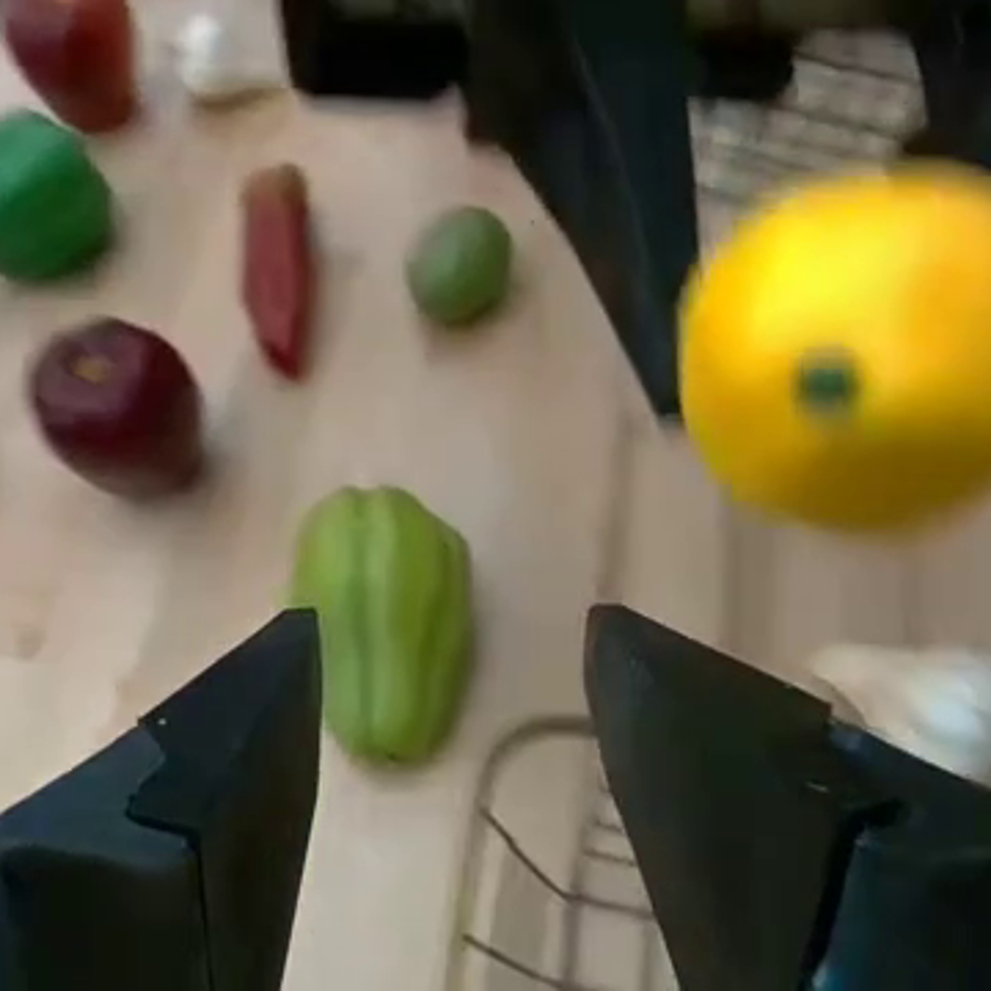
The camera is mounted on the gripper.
**Which item is bigger in physical size, the small green fruit at pixel (458, 262) or the dark red apple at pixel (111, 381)?**
The dark red apple.

**Which side of the image would the green pepper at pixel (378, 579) move toward on its way to the dark red apple, the left or the right?**
Left.

**Across the image, toward the red chili, which way does the dark red apple need to go? Left or right?**
Right.

